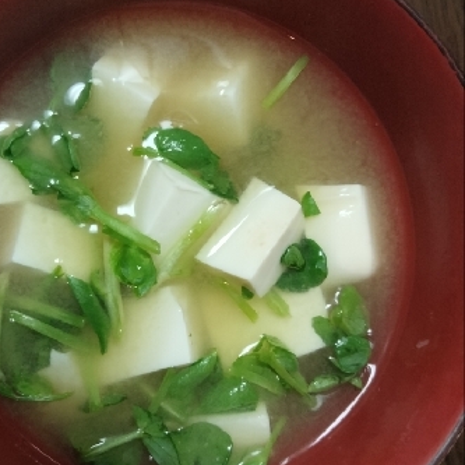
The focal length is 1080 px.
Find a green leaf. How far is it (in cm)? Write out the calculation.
Position in the image: (189, 158)
Opposite edges: (147, 130), (236, 193)
Size in pixels = √((236 − 147)² + (193 − 130)²) = 109 px
Real size ≈ 2.1 cm
Depth = focal length × real size ÷ size in pixels = 1080 × 2.1 ÷ 109 = 20.8 cm
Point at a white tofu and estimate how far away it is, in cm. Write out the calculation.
Position in the image: (148, 338)
Opposite edges: (77, 373), (196, 310)
Size in pixels = √((196 − 77)² + (373 − 310)²) = 135 px
Real size ≈ 2.6 cm
Depth = focal length × real size ÷ size in pixels = 1080 × 2.6 ÷ 135 = 20.8 cm
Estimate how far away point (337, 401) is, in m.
0.22
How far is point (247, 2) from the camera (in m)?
0.21
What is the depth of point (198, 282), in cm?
21.6
